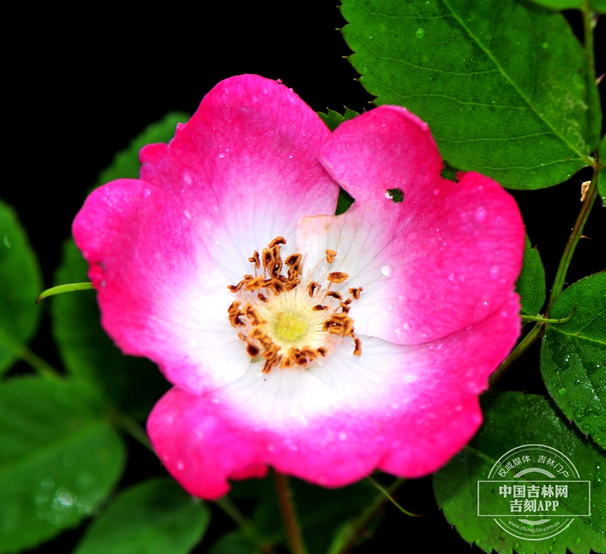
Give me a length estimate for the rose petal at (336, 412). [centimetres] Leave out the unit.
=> 4.1
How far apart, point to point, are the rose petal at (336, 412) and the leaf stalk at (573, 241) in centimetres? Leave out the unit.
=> 3.4
